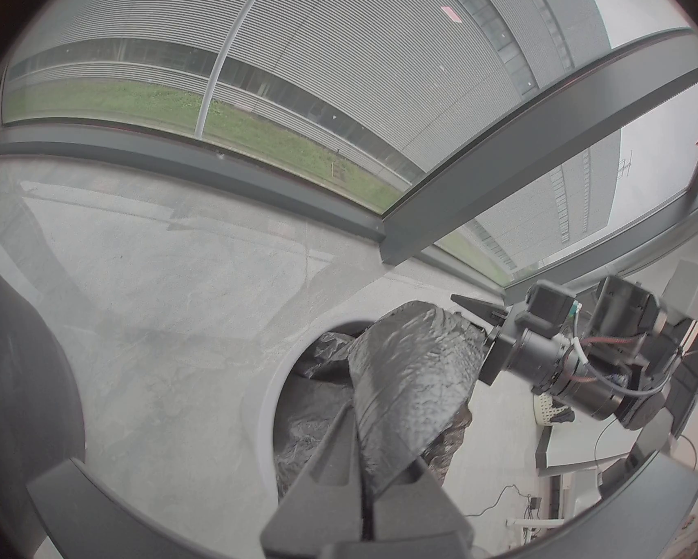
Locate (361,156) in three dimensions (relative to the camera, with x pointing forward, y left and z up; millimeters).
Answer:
(509, -29, 319)

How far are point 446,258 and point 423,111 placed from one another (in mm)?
657

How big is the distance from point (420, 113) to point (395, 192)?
0.25 meters

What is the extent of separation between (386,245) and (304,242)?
0.907 feet

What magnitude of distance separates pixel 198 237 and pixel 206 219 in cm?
4.8

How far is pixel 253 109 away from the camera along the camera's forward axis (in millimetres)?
362

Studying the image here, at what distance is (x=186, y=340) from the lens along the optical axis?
0.29 metres

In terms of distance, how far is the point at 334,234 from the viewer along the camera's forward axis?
0.60 metres

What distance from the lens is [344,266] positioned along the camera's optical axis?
1.875ft

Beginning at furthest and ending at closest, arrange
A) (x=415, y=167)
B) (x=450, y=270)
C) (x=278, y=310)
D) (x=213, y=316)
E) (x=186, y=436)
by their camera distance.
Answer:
(x=450, y=270)
(x=415, y=167)
(x=278, y=310)
(x=213, y=316)
(x=186, y=436)

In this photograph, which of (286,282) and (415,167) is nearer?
(286,282)

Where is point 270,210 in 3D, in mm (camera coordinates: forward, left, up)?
(500, 195, 171)

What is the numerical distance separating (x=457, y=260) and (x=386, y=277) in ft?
1.83

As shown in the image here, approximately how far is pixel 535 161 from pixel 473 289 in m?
0.92

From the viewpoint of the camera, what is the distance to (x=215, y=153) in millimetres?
411

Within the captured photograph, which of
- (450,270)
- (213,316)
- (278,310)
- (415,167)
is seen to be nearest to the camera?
(213,316)

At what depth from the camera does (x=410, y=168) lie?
55.2 centimetres

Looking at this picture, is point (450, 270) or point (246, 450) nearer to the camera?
point (246, 450)

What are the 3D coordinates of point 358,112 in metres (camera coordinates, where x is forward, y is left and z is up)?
(0.406, -0.016, 0.373)

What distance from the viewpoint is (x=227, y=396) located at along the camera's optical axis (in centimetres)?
28.6

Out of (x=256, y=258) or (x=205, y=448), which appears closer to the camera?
(x=205, y=448)

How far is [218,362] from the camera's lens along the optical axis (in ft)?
0.99

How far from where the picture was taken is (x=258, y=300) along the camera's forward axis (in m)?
0.39
